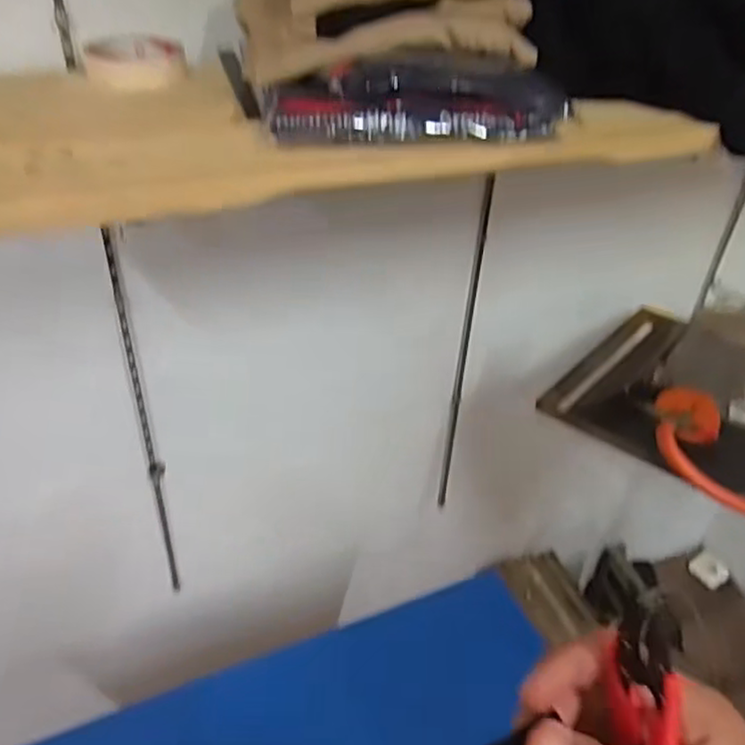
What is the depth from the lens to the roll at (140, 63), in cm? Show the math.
Edge pixels: (84, 66), (186, 59)
Real span across the view ≈ 9.1 cm
Span in the image = √((186 − 84)² + (66 − 59)²) = 102 px
Focal length ≈ 700 px
Depth = focal length × real span ÷ span in the image = 700 × 9.1 ÷ 102 = 62.5 cm
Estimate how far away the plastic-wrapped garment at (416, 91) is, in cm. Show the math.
Edge pixels: (262, 101), (568, 97)
Real span across the view ≈ 24.1 cm
Span in the image = √((568 − 262)² + (101 − 97)²) = 306 px
Depth = focal length × real span ÷ span in the image = 700 × 24.1 ÷ 306 = 55.1 cm
